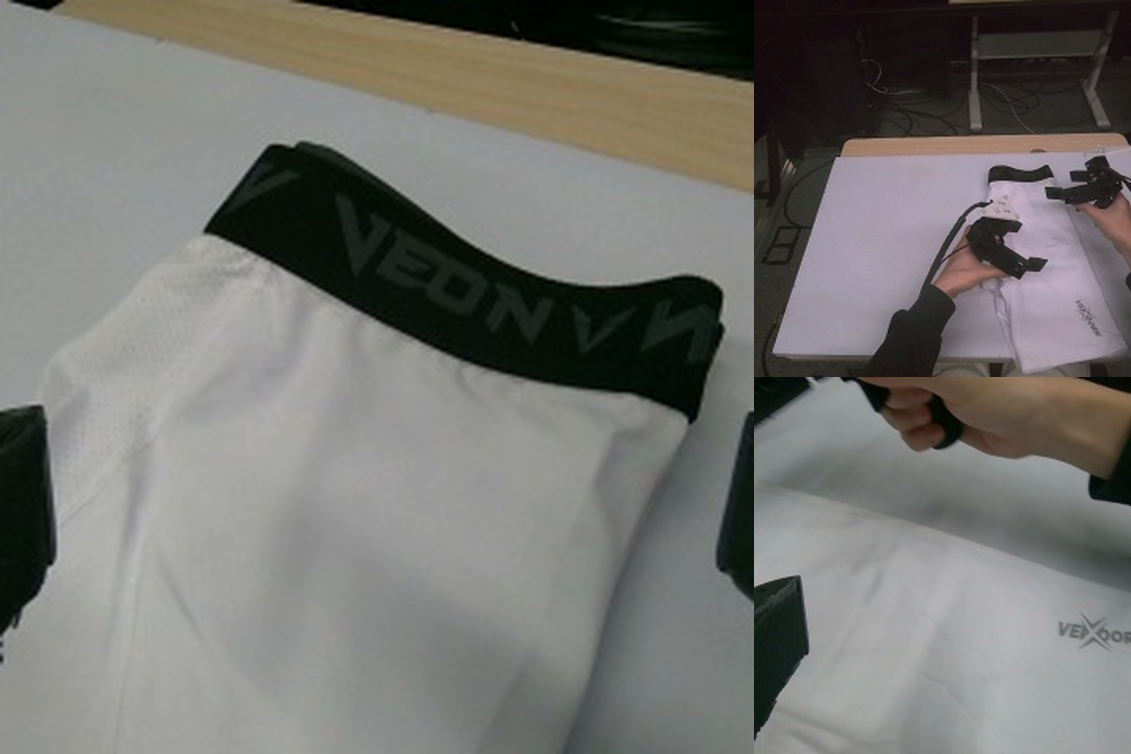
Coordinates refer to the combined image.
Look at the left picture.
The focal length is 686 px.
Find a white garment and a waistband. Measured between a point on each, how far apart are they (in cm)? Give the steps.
White garment: pixel (344, 551), depth ≈ 18.0 cm
Waistband: pixel (485, 296), depth ≈ 19.2 cm
Offset in the image plane ≈ 7.9 cm
Depth offset = 19.2 - 18.0 = 1.2 cm
Distance = sqrt(offset in the image plane^2 + depth offset^2) = sqrt(7.9^2 + 1.2^2) = 8.0 cm
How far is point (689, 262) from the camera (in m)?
0.215
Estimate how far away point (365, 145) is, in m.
0.294
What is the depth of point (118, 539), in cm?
19.8
